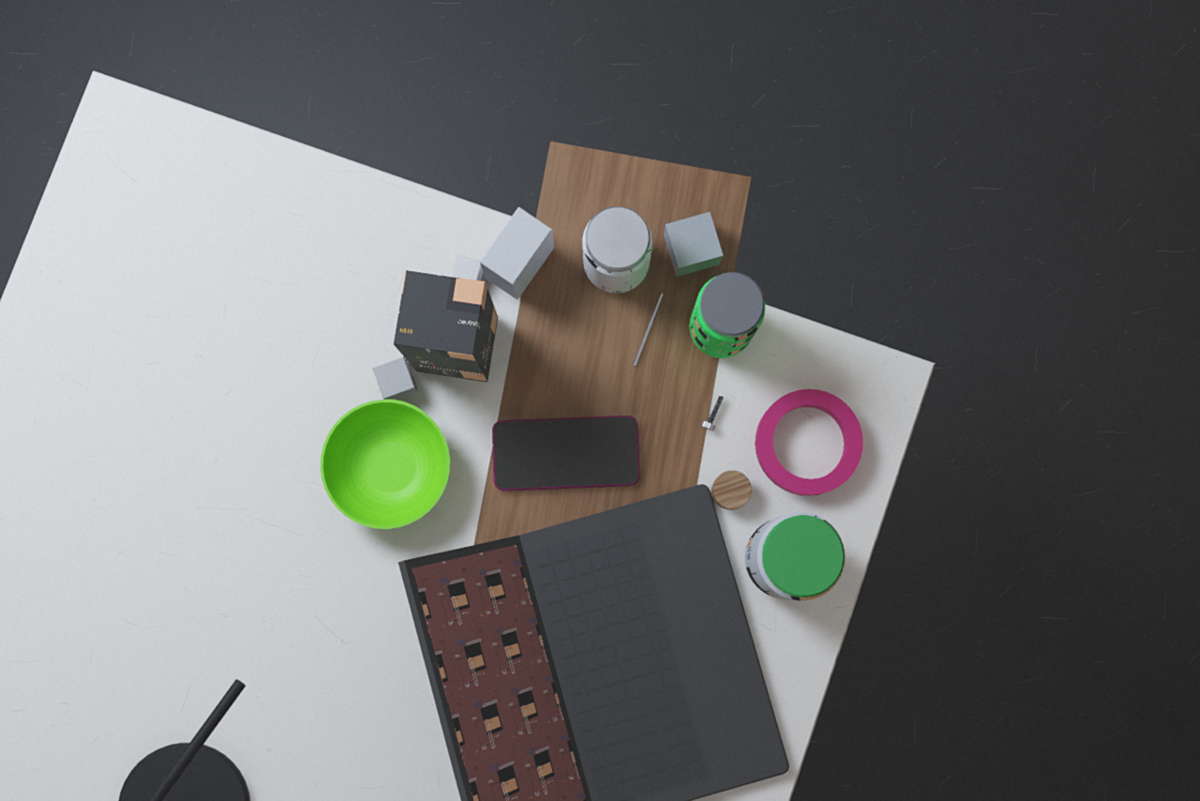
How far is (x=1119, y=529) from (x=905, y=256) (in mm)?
521

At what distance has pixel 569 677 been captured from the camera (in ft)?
5.18

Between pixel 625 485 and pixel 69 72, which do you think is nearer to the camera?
pixel 625 485

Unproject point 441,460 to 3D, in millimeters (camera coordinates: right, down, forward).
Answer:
(-162, 62, 1591)

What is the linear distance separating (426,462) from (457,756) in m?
0.33

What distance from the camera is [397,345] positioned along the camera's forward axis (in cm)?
144.2

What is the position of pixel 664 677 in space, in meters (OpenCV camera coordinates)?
(0.065, 0.280, 1.579)

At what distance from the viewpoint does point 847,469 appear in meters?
1.59

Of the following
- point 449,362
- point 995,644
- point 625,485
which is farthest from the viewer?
point 995,644

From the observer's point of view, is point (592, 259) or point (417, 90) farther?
point (417, 90)

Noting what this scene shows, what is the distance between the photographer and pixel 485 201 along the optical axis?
2.40 m

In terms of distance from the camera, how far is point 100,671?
159.3 cm

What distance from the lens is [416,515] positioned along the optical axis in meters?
1.57

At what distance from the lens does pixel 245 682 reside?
5.221ft

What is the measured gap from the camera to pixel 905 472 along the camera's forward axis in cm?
235.4

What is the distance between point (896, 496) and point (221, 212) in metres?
1.15

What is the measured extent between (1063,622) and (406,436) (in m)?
1.18
